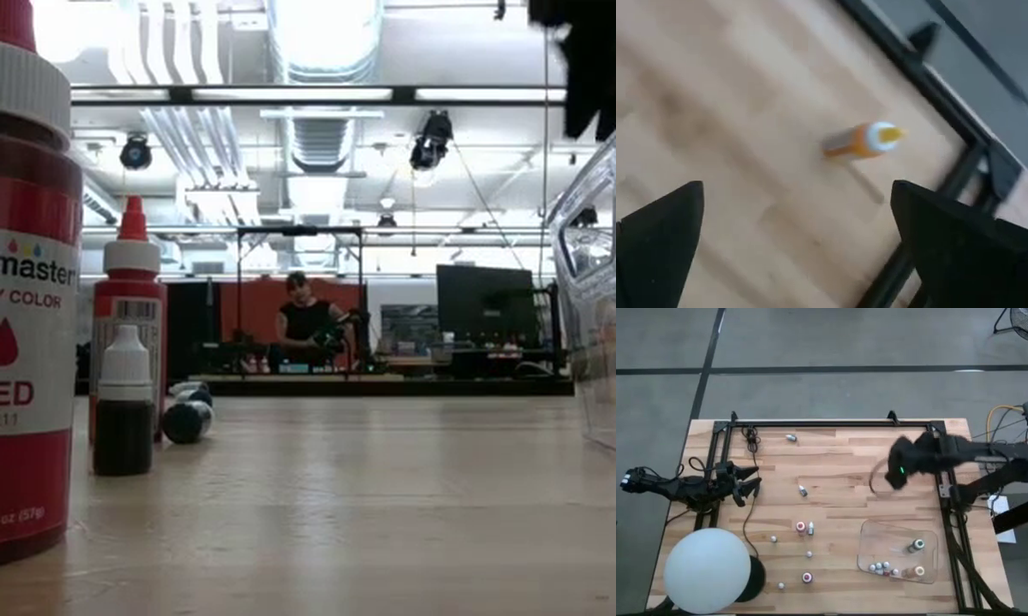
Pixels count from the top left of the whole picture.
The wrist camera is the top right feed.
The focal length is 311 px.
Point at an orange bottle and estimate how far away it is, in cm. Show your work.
Position in the image: (863, 139)
Edges: (860, 124), (865, 158)
Apparent span = √((865 - 860)² + (158 - 124)²) = 34 px
Actual span ≈ 3.3 cm
Distance from the camera = focal length · actual span / apparent span = 311 · 3.3 / 34 = 30.2 cm
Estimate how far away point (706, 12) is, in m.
0.35
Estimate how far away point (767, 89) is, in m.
0.36
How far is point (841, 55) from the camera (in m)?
0.39
